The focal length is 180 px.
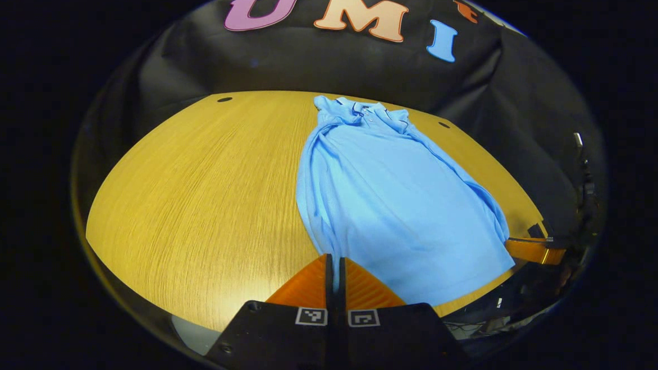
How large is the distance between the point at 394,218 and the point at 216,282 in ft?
0.65

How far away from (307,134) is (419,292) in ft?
1.05

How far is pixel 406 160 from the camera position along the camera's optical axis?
0.955 ft

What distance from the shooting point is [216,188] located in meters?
0.19

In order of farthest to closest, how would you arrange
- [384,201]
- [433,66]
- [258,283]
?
[433,66] → [384,201] → [258,283]

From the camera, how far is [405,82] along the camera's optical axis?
0.56 meters

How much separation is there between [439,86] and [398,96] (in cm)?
21.6

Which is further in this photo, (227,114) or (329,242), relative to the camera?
(227,114)

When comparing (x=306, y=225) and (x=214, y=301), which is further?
(x=306, y=225)

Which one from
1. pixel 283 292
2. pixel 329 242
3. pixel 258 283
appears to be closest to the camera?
pixel 283 292

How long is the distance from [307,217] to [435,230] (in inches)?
6.05

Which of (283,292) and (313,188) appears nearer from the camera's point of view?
(283,292)

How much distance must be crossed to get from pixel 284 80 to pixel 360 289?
27.78 inches

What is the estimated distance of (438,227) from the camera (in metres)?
0.19

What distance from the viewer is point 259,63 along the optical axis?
0.46 metres

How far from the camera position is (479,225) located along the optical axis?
0.19 metres

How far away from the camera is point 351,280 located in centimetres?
10.2

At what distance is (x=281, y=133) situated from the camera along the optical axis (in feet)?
1.02

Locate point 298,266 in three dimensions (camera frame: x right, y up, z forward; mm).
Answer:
(-28, -82, 143)

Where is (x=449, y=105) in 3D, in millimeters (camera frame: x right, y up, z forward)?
(570, 442, 637)

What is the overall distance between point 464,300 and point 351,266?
151 millimetres

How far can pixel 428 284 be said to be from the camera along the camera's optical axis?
0.13 metres

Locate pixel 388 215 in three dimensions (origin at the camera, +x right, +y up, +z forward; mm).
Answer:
(66, -39, 190)
